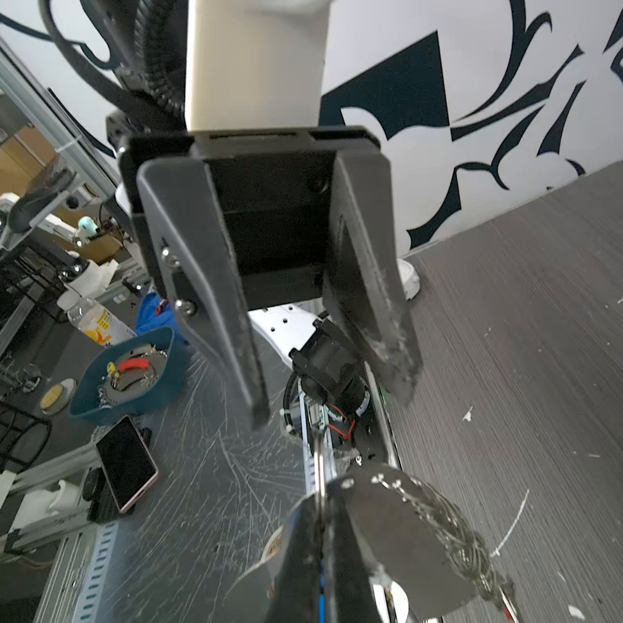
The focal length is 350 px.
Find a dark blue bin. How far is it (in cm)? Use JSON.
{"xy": [162, 339], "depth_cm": 73.6}
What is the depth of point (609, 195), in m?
0.56
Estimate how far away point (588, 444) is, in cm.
37.7
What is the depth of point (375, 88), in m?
0.54
